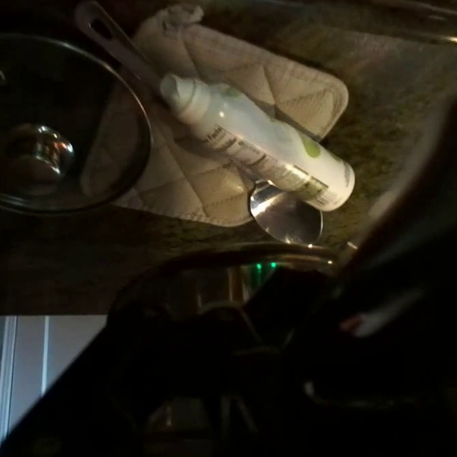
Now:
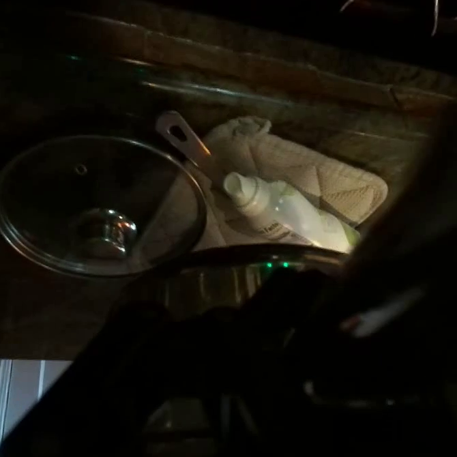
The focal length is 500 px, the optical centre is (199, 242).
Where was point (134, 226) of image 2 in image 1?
[71, 148]
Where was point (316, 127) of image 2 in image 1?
[258, 17]
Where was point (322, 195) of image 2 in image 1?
[276, 103]
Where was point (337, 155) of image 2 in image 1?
[288, 53]
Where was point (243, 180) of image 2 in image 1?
[179, 81]
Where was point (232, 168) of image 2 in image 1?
[167, 69]
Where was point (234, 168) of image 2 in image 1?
[169, 69]
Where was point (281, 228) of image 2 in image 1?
[225, 134]
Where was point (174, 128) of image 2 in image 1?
[96, 22]
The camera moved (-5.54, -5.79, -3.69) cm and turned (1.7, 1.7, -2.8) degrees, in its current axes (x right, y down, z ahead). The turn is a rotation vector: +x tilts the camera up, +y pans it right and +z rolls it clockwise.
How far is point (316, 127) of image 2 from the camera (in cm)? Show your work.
In image 1: (258, 17)
Lens distortion: small
With the camera's turn undone = (258, 17) rotated by (-1.7, -1.7, 2.8) degrees = (253, 38)
Parallax in y = 38 - 127 = -89 px
Pixels from centre = 38 - 242 = -204 px
Depth = (focal length · move down - pixels from centre · move ahead) / parallax = (500 · (-5.79) - (-204) · (-3.69)) / (-89) = (-2895 - 752.76) / (-89) = -3647.76 / (-89) = 41.0 cm
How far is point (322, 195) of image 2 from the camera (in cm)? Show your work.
In image 1: (276, 103)
Lens distortion: small
With the camera's turn undone = (276, 103) rotated by (-1.7, -1.7, 2.8) degrees = (267, 123)
Parallax in y = 123 - 195 = -72 px
Pixels from centre = 123 - 242 = -119 px
Depth = (focal length · move down - pixels from centre · move ahead) / parallax = (500 · (-5.79) - (-119) · (-3.69)) / (-72) = (-2895 - 439.11) / (-72) = -3334.11 / (-72) = 46.3 cm
